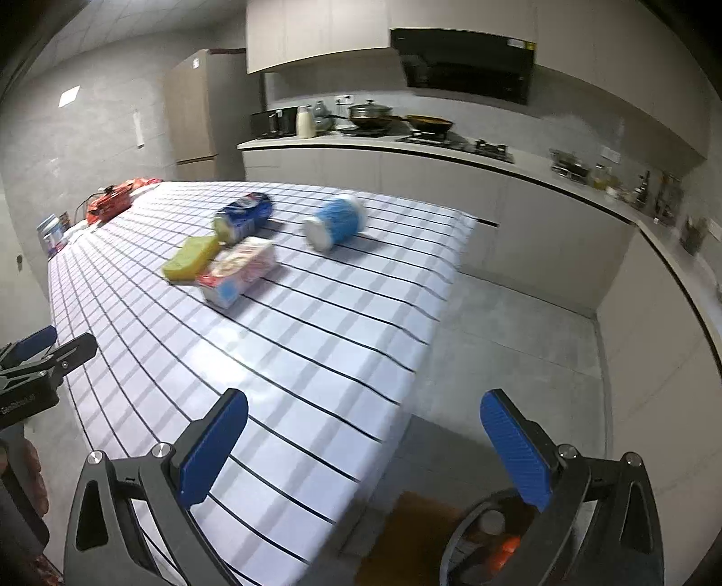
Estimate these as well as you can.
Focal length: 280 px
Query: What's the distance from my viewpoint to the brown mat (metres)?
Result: 0.389 meters
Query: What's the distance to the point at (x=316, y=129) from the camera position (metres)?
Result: 1.676 meters
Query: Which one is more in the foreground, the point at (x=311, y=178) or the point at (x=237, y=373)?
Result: the point at (x=237, y=373)
